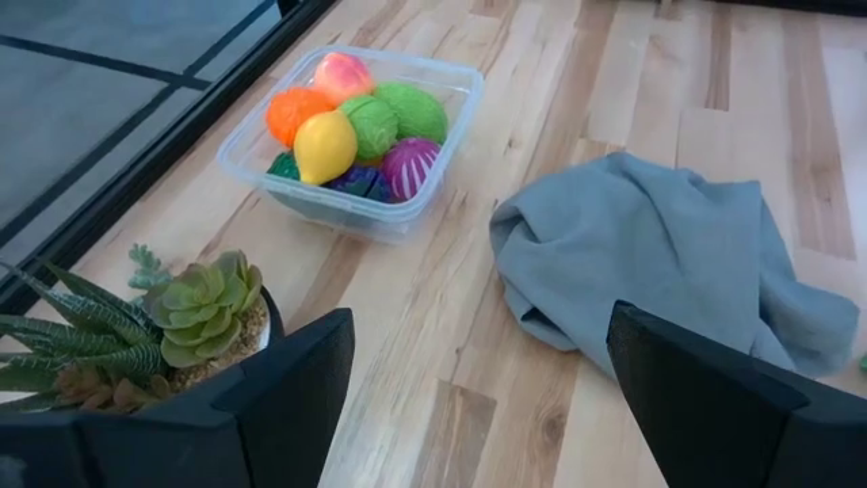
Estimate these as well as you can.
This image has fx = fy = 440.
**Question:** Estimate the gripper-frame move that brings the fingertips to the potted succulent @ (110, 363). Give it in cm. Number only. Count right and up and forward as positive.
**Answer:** (-16.0, -6.2, 7.2)

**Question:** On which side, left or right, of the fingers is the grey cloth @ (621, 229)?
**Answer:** right

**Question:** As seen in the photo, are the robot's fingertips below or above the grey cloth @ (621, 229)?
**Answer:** below

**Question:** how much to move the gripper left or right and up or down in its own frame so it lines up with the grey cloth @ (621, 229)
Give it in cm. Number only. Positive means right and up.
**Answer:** (11.3, -3.4)

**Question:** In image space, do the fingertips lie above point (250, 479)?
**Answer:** yes

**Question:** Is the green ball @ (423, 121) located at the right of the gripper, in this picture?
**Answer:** no

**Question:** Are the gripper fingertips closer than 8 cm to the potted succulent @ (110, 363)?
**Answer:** no

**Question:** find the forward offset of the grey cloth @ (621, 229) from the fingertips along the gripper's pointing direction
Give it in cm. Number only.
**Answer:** 18.6

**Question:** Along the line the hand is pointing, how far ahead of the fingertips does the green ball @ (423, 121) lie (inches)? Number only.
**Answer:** 11.2

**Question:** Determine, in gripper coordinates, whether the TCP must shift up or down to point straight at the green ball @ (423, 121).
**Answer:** up

